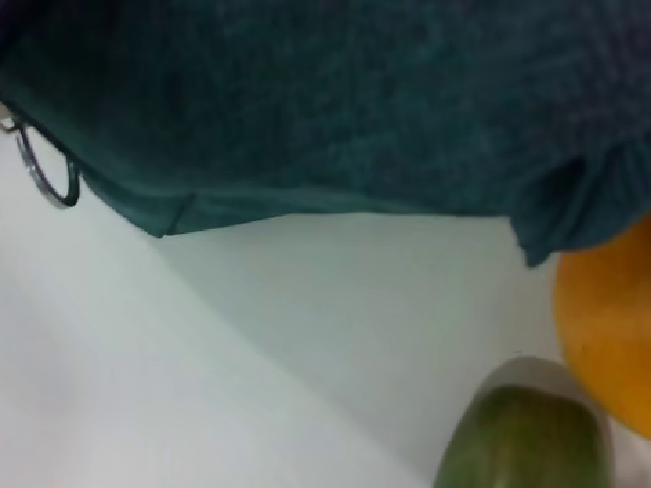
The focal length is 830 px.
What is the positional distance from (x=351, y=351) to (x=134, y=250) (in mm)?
76

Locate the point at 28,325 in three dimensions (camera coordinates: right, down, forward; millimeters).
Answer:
(-95, 26, 267)

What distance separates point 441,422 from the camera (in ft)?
0.807

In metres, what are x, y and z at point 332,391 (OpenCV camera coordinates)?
(0.002, 0.044, 0.251)

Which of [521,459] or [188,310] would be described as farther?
[188,310]

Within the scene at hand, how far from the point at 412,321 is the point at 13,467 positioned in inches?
5.19

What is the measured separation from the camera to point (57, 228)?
0.887 feet

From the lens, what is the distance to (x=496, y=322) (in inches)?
9.77

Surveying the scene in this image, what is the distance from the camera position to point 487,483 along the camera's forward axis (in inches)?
7.47

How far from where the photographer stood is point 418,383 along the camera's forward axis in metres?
0.248

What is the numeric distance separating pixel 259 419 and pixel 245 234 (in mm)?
57

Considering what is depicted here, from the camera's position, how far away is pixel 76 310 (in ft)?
0.870

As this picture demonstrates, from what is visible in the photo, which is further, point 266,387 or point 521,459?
point 266,387

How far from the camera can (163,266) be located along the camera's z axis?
0.866ft

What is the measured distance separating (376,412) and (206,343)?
5.6 cm

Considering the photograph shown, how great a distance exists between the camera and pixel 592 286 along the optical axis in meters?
0.186

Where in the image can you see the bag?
(384,62)
